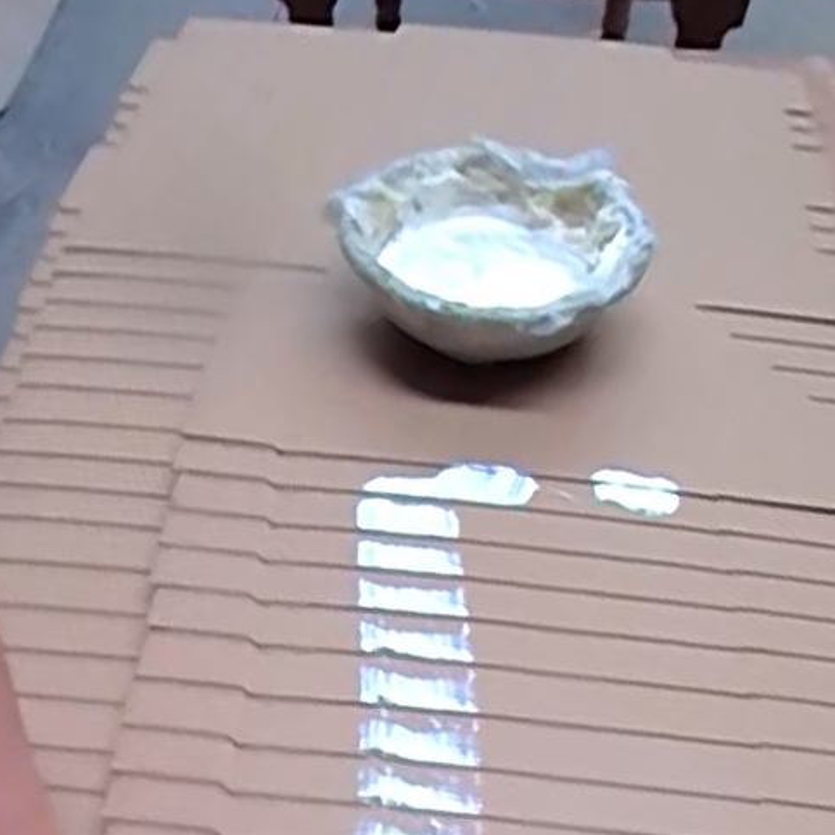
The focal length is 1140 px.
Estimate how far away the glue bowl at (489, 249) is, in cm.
74.6
